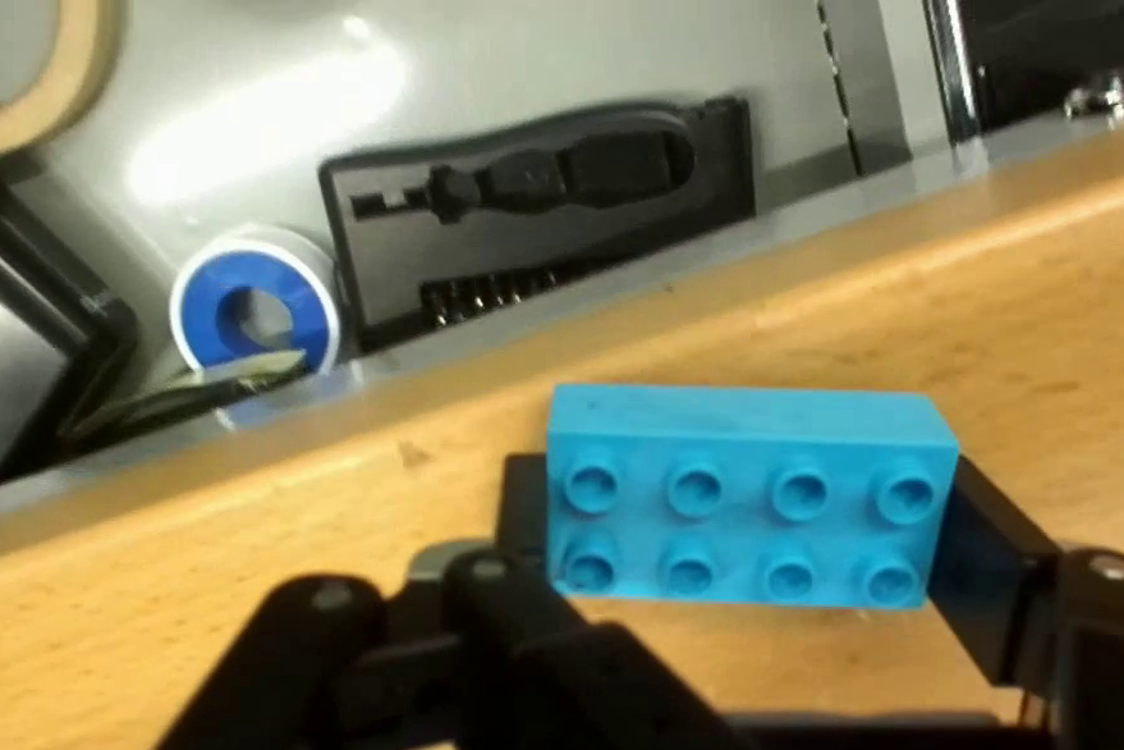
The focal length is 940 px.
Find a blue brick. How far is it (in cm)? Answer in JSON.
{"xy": [751, 511], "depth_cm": 15.3}
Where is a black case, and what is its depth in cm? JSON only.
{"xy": [542, 236], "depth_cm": 28.0}
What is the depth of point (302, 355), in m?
0.295
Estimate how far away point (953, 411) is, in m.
0.170
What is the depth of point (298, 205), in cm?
29.7
